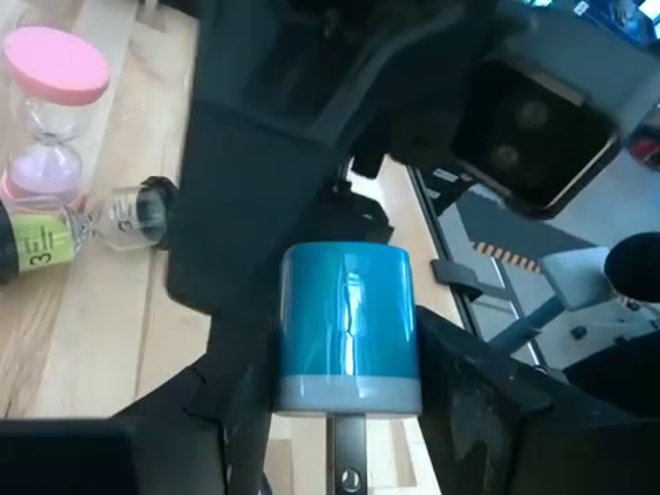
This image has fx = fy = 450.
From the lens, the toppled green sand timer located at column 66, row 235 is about 9 inches away.
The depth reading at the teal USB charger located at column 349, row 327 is 3 inches.
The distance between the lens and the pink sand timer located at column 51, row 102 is 8 inches.
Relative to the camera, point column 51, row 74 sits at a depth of 7 inches.
